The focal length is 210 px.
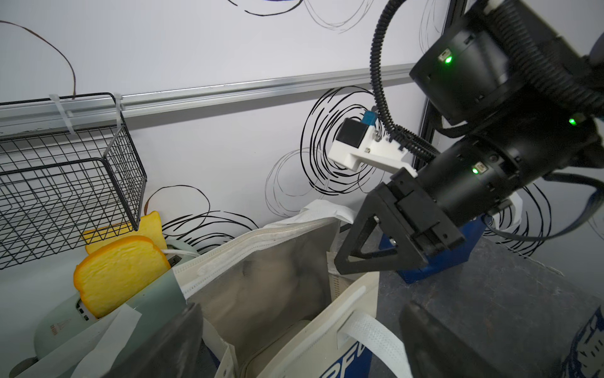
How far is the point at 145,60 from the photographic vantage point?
33.4cm

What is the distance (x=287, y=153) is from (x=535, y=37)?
43.9 centimetres

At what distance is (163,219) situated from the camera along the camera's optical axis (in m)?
0.45

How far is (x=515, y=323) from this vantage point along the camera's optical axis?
42.3cm

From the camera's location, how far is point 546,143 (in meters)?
0.14

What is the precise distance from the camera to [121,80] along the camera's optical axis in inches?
13.01

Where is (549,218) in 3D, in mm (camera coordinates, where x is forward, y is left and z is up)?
(533, -635, -64)

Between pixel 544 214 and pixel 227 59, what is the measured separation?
0.83 meters

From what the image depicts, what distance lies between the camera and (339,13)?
1.471 ft

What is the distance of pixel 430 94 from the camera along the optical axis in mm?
172

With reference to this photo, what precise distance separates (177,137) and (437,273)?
658 millimetres

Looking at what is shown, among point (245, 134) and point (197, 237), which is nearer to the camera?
point (245, 134)

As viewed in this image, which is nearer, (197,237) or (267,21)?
(267,21)

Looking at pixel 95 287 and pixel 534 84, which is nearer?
pixel 534 84

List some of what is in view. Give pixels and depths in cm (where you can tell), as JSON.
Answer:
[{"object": "takeout bag", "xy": [267, 272]}, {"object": "toaster", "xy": [59, 320], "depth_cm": 29.9}]

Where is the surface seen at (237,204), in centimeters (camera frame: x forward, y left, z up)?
(52.0, 15.4, -3.1)

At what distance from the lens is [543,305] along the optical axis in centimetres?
44.7

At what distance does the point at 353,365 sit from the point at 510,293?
47.3 cm
